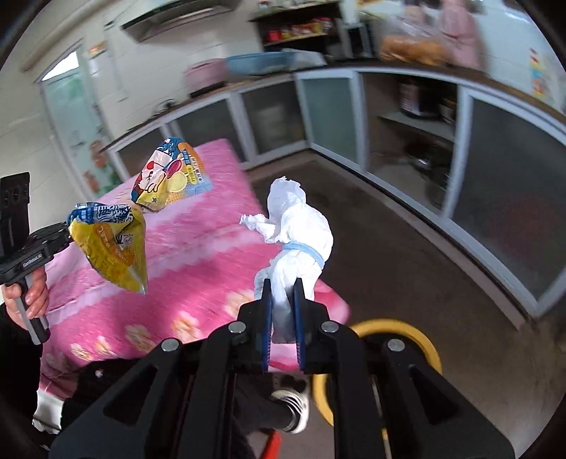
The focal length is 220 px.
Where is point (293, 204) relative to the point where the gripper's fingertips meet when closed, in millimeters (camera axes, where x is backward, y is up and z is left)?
(-13, 53, -5)

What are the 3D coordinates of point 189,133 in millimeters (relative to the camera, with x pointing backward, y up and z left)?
(-1216, 626, 605)

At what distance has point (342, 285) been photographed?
2.716ft

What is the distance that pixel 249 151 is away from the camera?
1.47 m

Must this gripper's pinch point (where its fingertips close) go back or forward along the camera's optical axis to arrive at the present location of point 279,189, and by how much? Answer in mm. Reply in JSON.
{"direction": "forward", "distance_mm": 26}

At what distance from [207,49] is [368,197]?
176.0 cm

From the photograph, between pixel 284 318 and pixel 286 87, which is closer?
pixel 284 318

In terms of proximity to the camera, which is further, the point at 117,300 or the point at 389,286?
the point at 389,286

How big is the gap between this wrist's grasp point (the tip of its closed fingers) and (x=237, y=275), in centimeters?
16.6

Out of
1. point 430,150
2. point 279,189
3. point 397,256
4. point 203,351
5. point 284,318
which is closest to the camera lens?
point 203,351

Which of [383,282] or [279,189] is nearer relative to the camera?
[279,189]

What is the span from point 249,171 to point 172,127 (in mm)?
655

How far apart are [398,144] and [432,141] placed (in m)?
0.29

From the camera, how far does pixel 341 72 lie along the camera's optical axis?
82.5 centimetres

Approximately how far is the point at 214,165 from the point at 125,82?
5.418ft

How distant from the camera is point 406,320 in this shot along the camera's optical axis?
2.109 ft

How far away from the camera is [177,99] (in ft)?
4.77

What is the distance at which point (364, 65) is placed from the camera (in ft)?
2.25

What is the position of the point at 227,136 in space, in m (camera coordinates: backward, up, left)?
(-1.332, 0.627, 0.372)

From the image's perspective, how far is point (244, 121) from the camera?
51.54 inches

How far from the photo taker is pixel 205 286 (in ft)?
0.90

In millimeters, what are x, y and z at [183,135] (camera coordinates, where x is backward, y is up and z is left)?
(-1203, 613, 642)

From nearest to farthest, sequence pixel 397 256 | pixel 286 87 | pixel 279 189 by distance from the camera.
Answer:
pixel 279 189, pixel 397 256, pixel 286 87

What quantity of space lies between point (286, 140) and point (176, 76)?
1133mm

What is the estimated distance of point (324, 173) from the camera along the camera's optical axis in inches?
58.18

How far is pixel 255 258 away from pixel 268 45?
78.14 inches

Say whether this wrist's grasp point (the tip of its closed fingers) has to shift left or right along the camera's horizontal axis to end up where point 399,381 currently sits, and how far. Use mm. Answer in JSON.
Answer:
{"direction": "right", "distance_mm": 38}
